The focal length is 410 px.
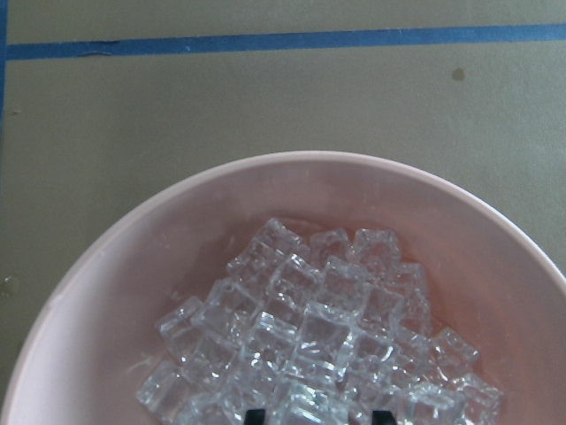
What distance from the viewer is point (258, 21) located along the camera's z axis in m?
0.249

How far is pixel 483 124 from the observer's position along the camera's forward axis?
0.801ft

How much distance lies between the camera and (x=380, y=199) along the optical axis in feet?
0.526

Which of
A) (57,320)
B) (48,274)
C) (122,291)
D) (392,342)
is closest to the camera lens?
(57,320)

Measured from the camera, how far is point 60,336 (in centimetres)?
14.1

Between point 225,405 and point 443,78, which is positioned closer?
point 225,405

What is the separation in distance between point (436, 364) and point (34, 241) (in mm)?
225

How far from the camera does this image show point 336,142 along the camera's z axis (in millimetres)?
242

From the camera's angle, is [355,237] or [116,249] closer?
[116,249]

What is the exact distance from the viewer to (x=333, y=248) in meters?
0.195

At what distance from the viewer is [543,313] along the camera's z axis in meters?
0.146

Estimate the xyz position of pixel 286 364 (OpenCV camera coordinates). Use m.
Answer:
(0.001, 0.067, 0.179)

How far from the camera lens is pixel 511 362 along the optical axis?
172mm

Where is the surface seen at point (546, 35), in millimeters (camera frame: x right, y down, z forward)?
(162, -108, 251)

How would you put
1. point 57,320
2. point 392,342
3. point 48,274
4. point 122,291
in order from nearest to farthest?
point 57,320 → point 122,291 → point 392,342 → point 48,274

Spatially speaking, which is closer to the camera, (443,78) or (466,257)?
(466,257)

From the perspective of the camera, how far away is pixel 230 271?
0.195m

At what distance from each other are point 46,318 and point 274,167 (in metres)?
0.090

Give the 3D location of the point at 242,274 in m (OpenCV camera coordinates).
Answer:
(-0.020, 0.030, 0.193)

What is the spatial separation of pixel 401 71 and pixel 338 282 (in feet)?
0.456

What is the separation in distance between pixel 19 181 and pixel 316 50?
0.628ft

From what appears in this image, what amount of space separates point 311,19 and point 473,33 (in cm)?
10.0

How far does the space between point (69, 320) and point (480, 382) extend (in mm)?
174
